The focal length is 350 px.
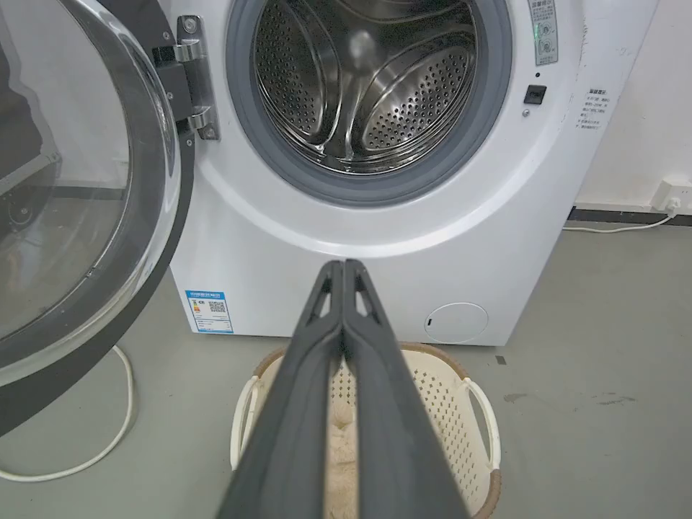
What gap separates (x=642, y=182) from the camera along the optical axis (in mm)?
1007

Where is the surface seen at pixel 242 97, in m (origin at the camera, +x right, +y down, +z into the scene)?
(-0.127, -0.198, 0.425)

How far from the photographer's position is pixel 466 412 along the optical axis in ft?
1.511

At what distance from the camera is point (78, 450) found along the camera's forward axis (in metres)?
0.528

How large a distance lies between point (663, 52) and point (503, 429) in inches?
38.39

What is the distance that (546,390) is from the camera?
0.632m

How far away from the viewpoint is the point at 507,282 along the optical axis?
567 mm

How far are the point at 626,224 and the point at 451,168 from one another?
95.9 centimetres

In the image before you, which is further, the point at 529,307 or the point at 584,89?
the point at 529,307

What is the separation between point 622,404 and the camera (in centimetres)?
60.9

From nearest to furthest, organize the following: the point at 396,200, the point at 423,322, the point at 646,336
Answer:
the point at 396,200
the point at 423,322
the point at 646,336

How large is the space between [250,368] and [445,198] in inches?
17.70

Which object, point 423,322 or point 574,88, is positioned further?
point 423,322

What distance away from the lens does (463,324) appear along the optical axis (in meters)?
0.632

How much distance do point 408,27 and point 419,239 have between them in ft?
1.431

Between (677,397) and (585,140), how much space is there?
1.806 feet

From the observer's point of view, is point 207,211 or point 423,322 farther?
point 423,322

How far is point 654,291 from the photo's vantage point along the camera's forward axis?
0.840 meters

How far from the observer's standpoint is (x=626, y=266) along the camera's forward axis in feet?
3.017

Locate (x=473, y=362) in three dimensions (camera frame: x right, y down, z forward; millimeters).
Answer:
(245, 200, 675)

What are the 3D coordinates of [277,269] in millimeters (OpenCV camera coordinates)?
(-111, 17, 567)

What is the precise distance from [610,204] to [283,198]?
1.070 meters

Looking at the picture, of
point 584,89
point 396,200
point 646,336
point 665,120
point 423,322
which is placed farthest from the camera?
point 665,120
